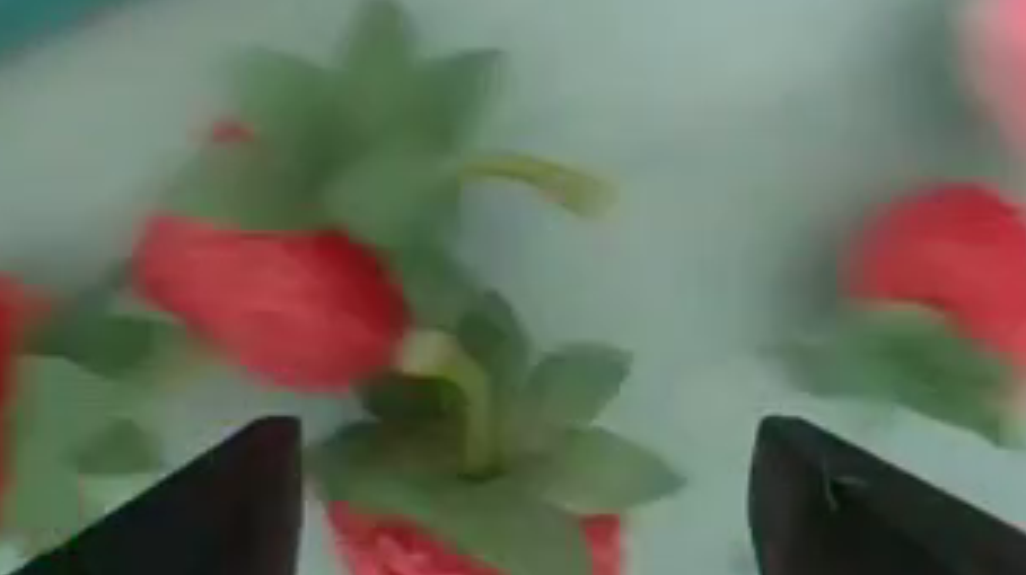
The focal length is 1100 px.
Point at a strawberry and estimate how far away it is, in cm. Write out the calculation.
Location: (949, 336)
Endpoints: (904, 405), (1012, 202)
Size in the image = sqrt((1012 - 904)**2 + (405 - 202)**2) = 230 px
Physical size ~ 2.7 cm
Distance = focal length * physical size / size in the image = 1100 * 2.7 / 230 = 12.9 cm
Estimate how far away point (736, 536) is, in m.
0.14
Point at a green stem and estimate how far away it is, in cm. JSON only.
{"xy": [580, 191], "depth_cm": 13.7}
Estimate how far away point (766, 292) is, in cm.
13.9
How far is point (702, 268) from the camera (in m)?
0.14
